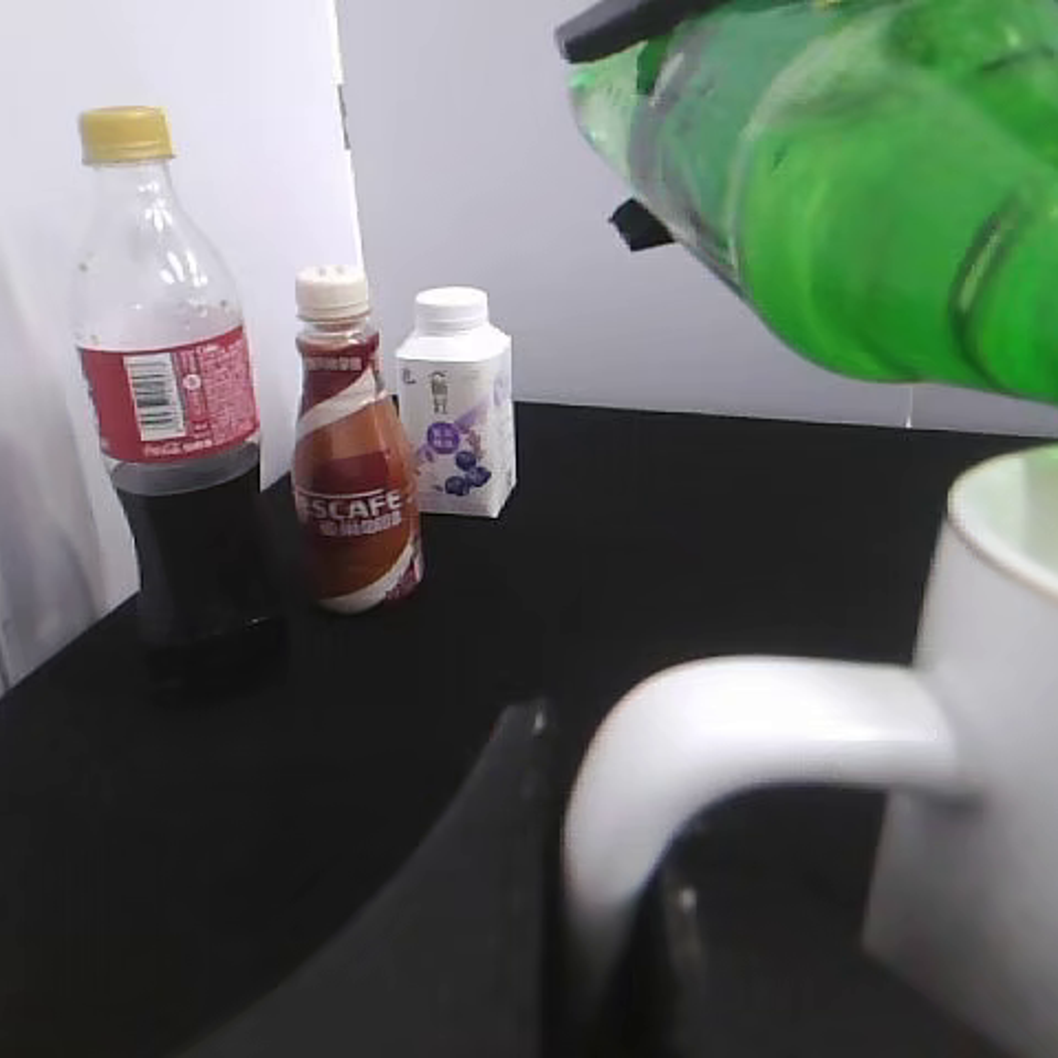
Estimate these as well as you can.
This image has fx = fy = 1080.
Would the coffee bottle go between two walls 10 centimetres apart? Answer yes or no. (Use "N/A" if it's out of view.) yes
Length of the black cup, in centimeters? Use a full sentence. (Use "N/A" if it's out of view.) N/A
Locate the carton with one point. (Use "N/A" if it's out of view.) 455,402
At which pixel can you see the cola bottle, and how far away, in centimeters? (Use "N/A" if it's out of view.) 170,406, 42.5 centimetres
